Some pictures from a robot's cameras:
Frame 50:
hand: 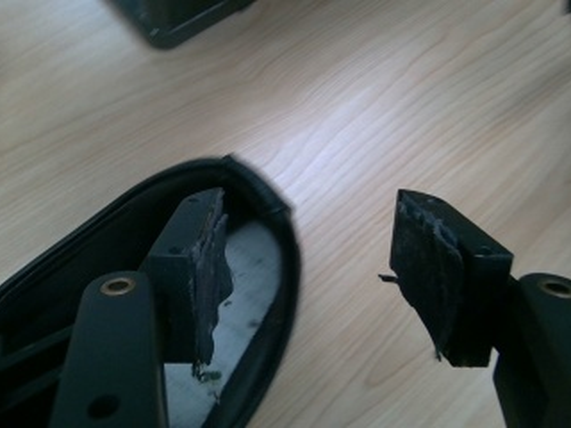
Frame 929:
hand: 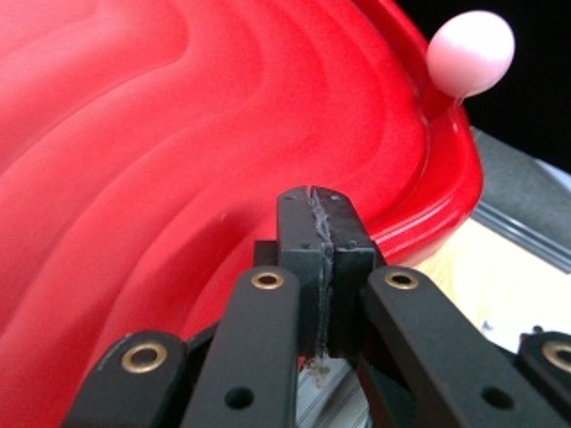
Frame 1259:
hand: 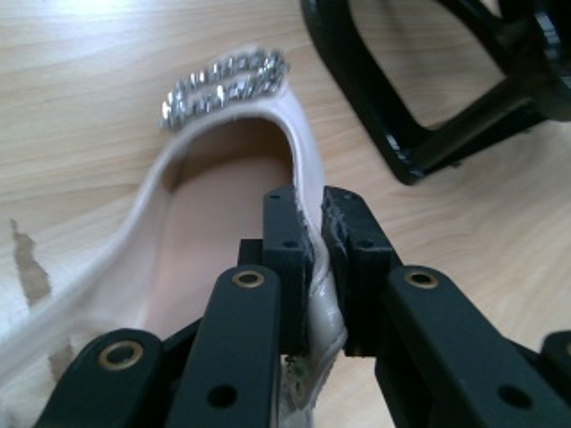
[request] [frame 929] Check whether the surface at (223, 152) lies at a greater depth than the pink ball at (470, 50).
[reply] No.
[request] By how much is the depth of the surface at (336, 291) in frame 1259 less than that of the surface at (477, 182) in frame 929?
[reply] 2.4 inches.
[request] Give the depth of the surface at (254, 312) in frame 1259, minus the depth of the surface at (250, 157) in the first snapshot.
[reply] -6.4 inches.
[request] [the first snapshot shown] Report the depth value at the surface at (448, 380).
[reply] Around 8.1 inches.
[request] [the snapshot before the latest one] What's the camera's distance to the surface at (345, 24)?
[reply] Around 6.5 inches.
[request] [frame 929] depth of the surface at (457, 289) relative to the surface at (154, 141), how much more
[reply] Around 14.6 inches.
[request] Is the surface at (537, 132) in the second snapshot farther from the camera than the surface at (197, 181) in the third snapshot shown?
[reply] Yes.
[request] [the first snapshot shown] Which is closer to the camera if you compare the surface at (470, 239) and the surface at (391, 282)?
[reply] The surface at (470, 239).
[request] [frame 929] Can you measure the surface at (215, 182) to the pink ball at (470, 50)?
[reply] Around 4.3 inches.
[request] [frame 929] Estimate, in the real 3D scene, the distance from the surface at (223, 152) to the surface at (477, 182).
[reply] Around 3.7 inches.
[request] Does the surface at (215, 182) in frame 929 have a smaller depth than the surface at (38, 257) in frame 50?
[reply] Yes.
